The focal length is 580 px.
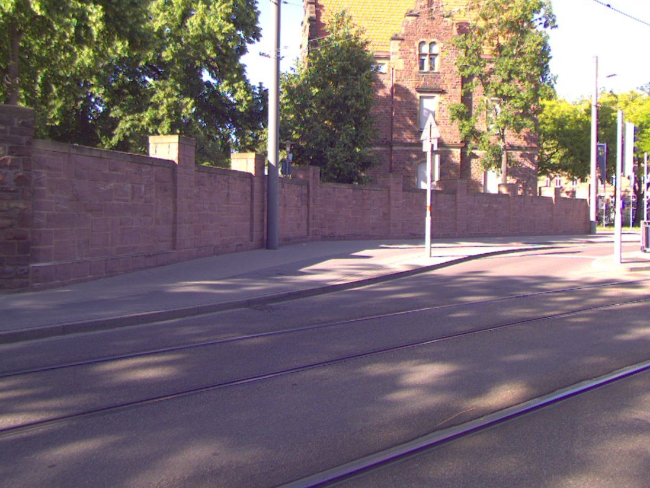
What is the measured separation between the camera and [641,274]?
14405 mm

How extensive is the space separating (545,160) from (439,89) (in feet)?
83.7

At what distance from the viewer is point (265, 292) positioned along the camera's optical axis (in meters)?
9.58

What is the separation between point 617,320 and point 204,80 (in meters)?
29.0

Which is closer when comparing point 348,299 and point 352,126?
point 348,299

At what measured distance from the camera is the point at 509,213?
104 ft

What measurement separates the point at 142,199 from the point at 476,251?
11.9m

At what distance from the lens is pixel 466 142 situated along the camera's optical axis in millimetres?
40997

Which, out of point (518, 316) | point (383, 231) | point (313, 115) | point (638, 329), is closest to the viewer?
point (638, 329)

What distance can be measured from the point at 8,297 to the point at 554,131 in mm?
68497

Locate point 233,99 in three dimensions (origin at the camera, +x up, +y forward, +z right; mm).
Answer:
(8258, 33975, -5456)

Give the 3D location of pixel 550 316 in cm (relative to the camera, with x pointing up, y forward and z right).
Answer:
(-97, 856, 314)

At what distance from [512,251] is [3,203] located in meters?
15.7

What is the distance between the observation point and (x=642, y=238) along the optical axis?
1937cm

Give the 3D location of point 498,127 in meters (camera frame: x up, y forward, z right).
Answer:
(7.50, 39.46, 11.48)

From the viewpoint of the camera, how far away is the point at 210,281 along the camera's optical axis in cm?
1006

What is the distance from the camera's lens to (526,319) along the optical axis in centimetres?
832

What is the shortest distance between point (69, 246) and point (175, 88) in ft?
75.6

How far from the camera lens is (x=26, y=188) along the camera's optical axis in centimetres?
865

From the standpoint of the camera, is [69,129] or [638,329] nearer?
[638,329]

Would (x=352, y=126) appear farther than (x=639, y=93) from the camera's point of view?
No

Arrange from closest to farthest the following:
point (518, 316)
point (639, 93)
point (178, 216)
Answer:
1. point (518, 316)
2. point (178, 216)
3. point (639, 93)

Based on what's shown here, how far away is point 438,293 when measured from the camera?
1047 centimetres
